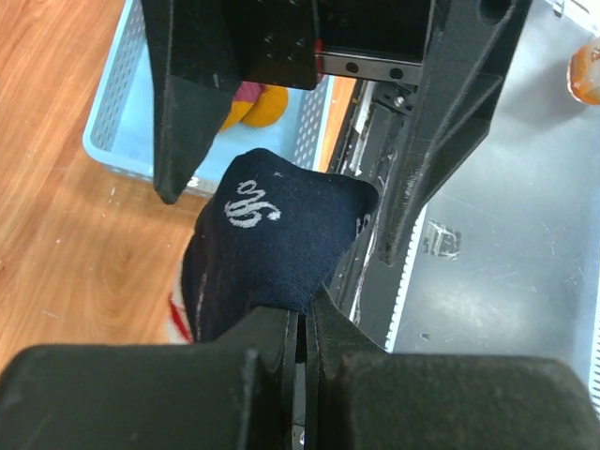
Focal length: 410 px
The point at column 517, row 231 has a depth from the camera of 59.3 cm.
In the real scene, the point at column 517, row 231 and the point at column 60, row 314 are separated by 59.2 cm, point to point.
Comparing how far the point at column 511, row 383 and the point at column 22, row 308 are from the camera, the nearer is the point at column 511, row 383.
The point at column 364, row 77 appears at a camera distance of 18.2 cm.
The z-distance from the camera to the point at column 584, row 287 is 62.2 cm.
